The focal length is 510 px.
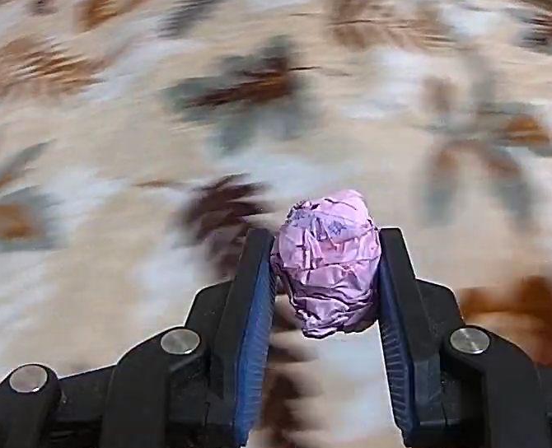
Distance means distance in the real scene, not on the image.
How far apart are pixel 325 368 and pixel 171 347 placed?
6.37 inches

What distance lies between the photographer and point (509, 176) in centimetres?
31.8

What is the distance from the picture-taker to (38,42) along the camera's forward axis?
0.460 metres

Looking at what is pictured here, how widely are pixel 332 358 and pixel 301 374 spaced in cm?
1.7

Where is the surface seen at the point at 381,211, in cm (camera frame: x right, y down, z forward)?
(6.3, -0.7, 29.9)

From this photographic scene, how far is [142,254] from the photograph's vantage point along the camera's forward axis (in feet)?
0.920

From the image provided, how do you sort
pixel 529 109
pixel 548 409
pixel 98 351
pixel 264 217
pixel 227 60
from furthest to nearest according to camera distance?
pixel 227 60
pixel 529 109
pixel 264 217
pixel 98 351
pixel 548 409

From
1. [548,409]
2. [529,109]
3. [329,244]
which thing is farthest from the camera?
[529,109]

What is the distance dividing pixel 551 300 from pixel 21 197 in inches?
13.36

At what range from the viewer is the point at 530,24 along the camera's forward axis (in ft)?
1.605

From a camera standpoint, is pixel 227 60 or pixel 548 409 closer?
pixel 548 409

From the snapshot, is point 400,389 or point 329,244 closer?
point 400,389

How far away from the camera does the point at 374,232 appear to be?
111 millimetres

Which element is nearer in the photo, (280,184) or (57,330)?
(57,330)

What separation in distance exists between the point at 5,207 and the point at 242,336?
0.916ft

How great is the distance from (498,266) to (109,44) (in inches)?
15.55

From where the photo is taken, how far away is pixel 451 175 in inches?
12.64

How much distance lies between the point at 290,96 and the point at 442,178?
0.457 feet

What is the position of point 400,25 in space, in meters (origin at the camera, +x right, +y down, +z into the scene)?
(0.124, -0.196, 0.467)

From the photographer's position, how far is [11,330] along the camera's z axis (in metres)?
0.239

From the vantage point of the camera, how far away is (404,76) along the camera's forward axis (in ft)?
1.314

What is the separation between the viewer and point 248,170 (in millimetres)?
326

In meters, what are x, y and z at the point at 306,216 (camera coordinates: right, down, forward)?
(0.007, -0.002, 0.109)
